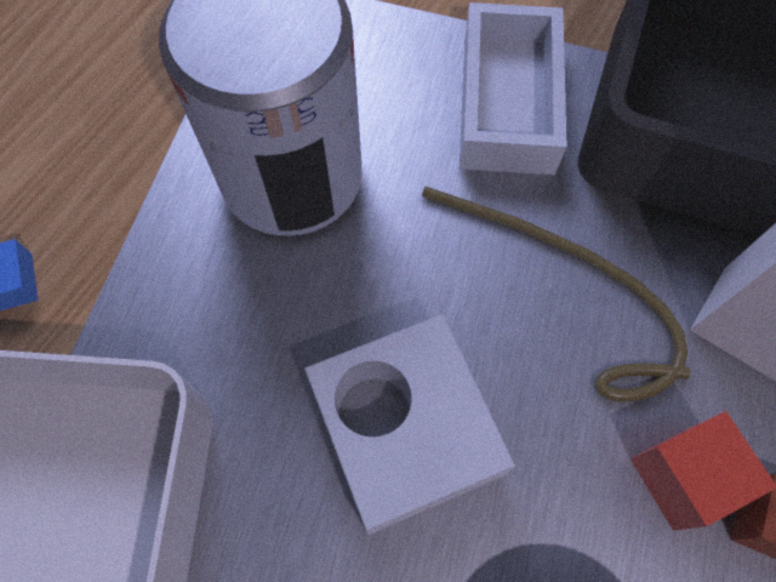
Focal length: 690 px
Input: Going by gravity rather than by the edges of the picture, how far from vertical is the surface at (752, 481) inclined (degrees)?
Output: Roughly 90°
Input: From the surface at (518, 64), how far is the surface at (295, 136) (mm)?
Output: Roughly 169 mm
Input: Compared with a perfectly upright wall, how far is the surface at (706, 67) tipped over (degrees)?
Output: Roughly 90°
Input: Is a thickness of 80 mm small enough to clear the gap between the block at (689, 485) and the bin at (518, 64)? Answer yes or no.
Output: Yes
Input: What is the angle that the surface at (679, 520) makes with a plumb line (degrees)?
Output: Roughly 0°
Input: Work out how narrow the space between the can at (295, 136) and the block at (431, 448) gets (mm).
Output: Roughly 72 mm
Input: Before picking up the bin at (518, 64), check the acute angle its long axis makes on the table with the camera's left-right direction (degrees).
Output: Roughly 86°
